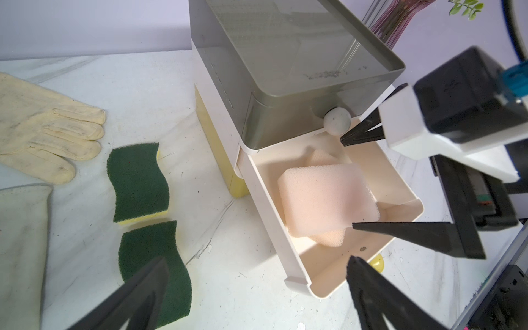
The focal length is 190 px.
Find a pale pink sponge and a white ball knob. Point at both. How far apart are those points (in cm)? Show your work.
Pale pink sponge: at (327, 197), depth: about 21.4 cm
White ball knob: at (338, 118), depth: about 19.7 cm
Gap across the image: about 8.2 cm
Depth gap = 21.4 - 19.7 = 1.7 cm
Distance = sqrt(gap across the image^2 + depth gap^2) = sqrt(8.2^2 + 1.7^2) = 8.4 cm
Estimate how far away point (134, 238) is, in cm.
24.5
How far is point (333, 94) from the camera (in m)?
0.183
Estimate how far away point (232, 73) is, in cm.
17.5
